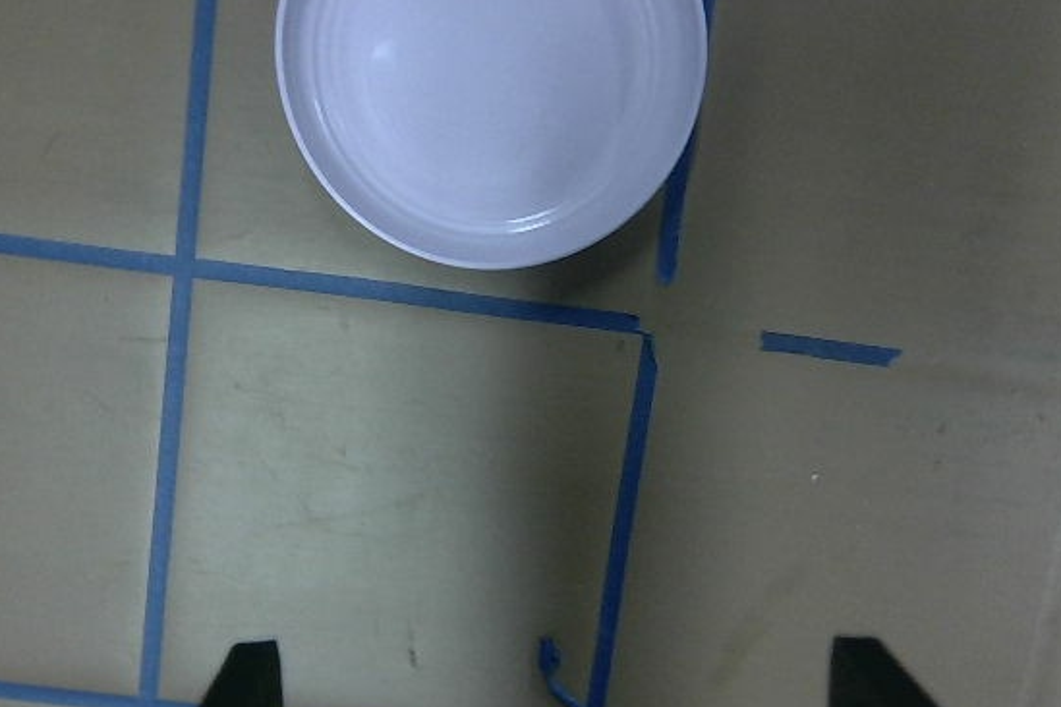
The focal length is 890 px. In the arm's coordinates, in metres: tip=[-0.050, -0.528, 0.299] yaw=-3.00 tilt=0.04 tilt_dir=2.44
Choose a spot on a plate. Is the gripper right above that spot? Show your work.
Plate: at (491, 39)
Going straight down, the gripper lands at: (497, 358)
Gap right in the picture: about -0.002 m
Gap up in the picture: about 0.159 m
Picture right, in the arm's axes = (cos(yaw), sin(yaw)) = (cos(-3.00), sin(-3.00)) = (-0.990, -0.141)
Picture up, in the arm's axes = (-sin(yaw), cos(yaw)) = (0.141, -0.990)
Move = gap right * picture right + gap up * picture up = -0.002 * (-0.990, -0.141) + 0.159 * (0.141, -0.990) = (0.024, -0.157) m
Goal = tip + move = (-0.050, -0.528) + (0.024, -0.157) = (-0.026, -0.685) m
Length of the move = sqrt(0.024^2 + (-0.157)^2) = 0.159 m
Lined up (within 0.02 m)? 0.159 >= 0.02, so no
